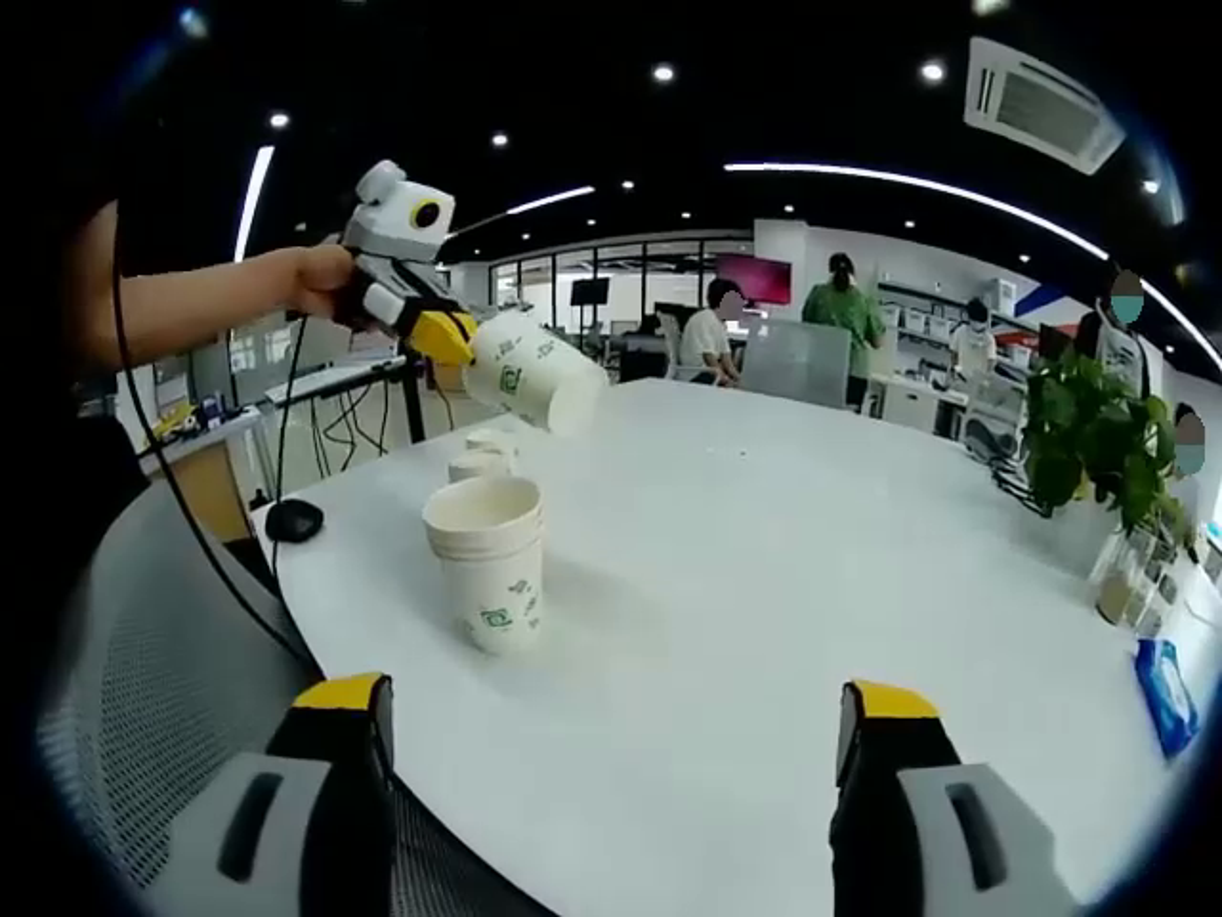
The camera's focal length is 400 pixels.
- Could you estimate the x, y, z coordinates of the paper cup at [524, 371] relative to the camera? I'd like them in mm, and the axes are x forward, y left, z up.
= (229, 53, 69)
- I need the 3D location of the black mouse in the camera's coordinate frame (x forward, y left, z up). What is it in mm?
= (374, 383, -40)
